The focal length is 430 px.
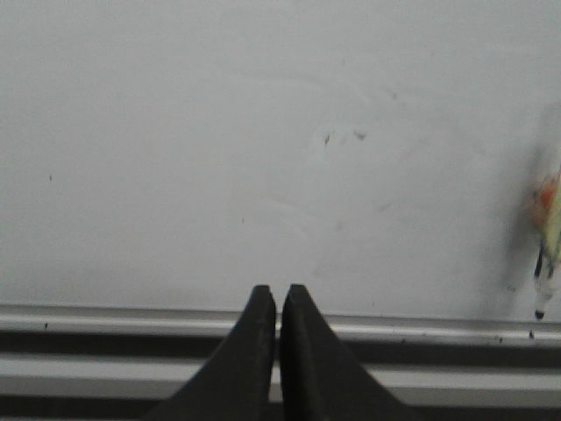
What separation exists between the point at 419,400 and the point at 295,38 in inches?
10.00

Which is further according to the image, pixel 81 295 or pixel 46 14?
pixel 81 295

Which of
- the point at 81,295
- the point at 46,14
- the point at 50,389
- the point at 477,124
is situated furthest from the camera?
the point at 50,389

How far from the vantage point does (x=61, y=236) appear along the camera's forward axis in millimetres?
241

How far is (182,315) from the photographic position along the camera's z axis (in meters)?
0.266

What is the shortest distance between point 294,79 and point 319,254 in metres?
0.101

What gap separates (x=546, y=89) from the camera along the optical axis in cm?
22.1

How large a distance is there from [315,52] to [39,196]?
0.532 feet

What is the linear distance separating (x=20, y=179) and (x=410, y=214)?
0.691ft

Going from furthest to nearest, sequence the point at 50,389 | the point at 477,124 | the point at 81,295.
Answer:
the point at 50,389 > the point at 81,295 > the point at 477,124

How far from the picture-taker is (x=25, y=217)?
236mm

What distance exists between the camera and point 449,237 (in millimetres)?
251

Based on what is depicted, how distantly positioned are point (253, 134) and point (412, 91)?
0.084 metres

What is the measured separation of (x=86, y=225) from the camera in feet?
0.786

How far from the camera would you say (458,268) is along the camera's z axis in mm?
260

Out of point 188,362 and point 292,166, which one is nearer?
point 292,166

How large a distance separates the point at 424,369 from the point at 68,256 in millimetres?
240

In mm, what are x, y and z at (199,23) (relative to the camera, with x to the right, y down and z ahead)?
(-39, -81, 208)

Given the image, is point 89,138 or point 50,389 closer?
point 89,138

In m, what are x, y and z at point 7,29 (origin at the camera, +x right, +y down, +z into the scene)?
(-0.131, -0.078, 0.208)

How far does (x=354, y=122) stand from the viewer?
22.5 cm

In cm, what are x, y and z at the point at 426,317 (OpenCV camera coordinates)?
(9.2, 7.9, 27.5)

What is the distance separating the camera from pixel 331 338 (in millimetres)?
85
